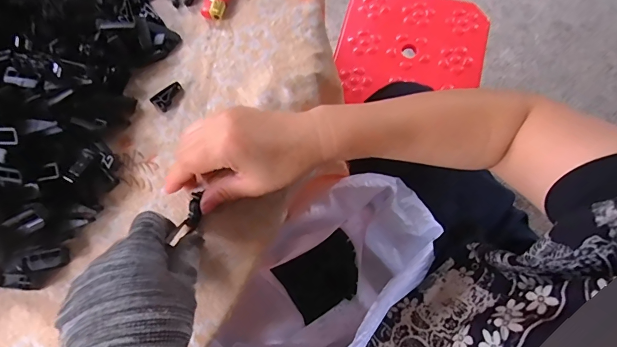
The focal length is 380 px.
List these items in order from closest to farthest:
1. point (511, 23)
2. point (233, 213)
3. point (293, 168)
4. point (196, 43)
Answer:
point (293, 168) → point (233, 213) → point (196, 43) → point (511, 23)

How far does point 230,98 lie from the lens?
348 millimetres

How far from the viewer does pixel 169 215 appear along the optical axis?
320mm

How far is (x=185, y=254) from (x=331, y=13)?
39.64 inches

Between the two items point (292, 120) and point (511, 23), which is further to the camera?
point (511, 23)

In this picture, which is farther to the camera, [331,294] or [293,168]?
[331,294]

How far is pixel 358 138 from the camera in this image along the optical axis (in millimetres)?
298

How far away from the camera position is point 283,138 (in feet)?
0.93

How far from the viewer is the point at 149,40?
1.146ft

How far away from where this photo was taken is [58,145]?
0.30m

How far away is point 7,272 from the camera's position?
0.30m

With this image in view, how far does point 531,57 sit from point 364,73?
73.4cm

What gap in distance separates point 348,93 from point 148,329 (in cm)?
54.6

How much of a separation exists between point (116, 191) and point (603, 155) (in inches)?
15.13

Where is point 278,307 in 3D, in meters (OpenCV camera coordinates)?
(-0.066, 0.296, 0.836)

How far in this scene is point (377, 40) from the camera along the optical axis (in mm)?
697

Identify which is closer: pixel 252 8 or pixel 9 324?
pixel 9 324

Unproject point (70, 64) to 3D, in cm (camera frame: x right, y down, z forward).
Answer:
(-19.7, -9.0, 31.3)

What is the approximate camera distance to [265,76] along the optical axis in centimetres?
35.0

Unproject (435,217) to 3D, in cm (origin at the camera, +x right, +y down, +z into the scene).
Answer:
(16.3, 5.7, 48.8)

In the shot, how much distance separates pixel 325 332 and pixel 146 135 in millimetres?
581

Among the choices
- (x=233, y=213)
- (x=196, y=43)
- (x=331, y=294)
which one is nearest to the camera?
(x=233, y=213)

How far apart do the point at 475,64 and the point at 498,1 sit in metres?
0.59
